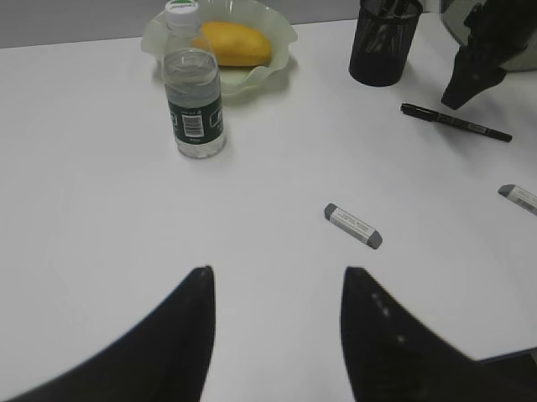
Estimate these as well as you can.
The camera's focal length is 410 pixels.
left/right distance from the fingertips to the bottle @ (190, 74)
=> 8cm left
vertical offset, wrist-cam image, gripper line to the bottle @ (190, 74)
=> 3cm up
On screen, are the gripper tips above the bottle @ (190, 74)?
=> no
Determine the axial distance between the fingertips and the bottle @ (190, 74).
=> approximately 32cm
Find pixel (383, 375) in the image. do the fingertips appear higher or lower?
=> higher
